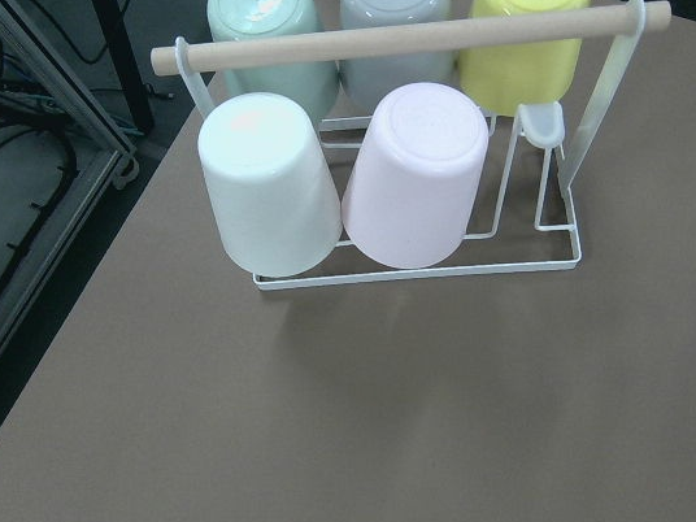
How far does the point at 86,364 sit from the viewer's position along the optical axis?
429 mm

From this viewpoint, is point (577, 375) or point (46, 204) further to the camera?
point (46, 204)

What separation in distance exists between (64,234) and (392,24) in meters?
1.185

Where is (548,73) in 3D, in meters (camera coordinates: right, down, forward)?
(0.116, -0.108, 0.347)

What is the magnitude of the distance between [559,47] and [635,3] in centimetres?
5.4

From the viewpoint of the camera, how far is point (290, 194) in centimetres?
29.7

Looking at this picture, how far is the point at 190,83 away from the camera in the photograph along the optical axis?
0.304m

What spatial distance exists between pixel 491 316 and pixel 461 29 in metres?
0.199

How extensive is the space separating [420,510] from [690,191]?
0.961 ft

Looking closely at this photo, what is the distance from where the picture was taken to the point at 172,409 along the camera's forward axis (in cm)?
41.2

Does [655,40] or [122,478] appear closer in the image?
[122,478]

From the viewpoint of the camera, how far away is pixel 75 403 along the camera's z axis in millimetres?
420

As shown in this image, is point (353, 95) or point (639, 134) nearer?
point (353, 95)

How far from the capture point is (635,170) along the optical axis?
440 mm

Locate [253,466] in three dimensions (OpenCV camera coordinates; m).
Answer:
(-0.061, 0.134, 0.394)

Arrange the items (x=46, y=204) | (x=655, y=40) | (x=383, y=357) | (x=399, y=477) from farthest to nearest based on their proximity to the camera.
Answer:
(x=46, y=204) → (x=655, y=40) → (x=383, y=357) → (x=399, y=477)

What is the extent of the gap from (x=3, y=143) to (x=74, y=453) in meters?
1.221

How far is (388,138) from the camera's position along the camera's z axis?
0.925 ft

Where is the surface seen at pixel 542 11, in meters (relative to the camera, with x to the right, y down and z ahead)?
(0.099, -0.127, 0.306)

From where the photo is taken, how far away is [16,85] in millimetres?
1349

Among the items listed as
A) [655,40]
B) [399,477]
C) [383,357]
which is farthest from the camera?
[655,40]

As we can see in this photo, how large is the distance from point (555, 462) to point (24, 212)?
1.300m

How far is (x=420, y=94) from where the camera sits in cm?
29.3
